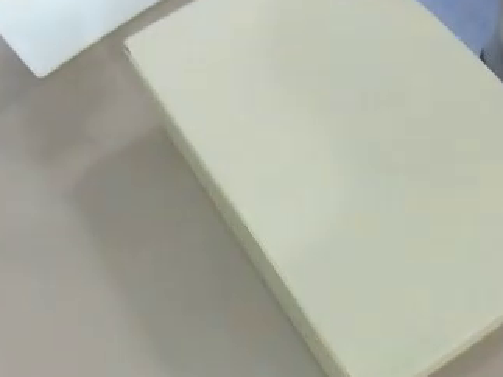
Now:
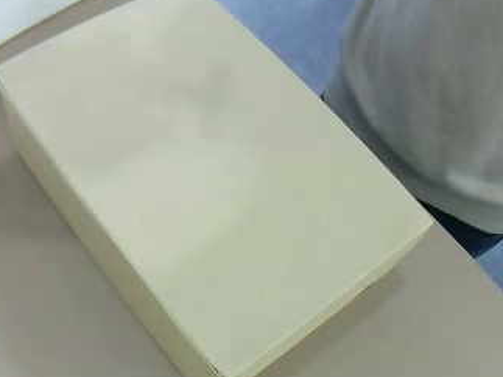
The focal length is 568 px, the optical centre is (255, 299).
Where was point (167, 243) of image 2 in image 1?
[313, 240]
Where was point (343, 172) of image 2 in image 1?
out of view
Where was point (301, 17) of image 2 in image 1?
out of view
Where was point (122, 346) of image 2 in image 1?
[265, 341]
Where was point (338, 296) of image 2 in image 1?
out of view
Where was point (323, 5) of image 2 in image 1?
out of view
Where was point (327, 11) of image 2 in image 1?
out of view
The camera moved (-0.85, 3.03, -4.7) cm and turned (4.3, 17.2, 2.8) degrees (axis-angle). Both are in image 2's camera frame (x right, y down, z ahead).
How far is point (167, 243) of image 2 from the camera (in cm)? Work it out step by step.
Same point in image 1: (313, 240)
Lens distortion: small
With the camera's turn undone = (313, 240) rotated by (-4.3, -17.2, -2.8) degrees = (139, 284)
Shift in y = 284 - 243 = 41 px
Pixels from centre = 284 - 299 = -15 px
Depth = (focal length * move down - pixels from centre * move ahead) / shift = (568 * 3.03 - (-15) * (-4.7)) / 41 = (1721.04 - 70.5) / 41 = 1650.54 / 41 = 40.3 cm
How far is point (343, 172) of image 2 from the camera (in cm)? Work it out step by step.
Same point in image 1: out of view, so can't triangulate
Estimated depth ≈ 44.1 cm
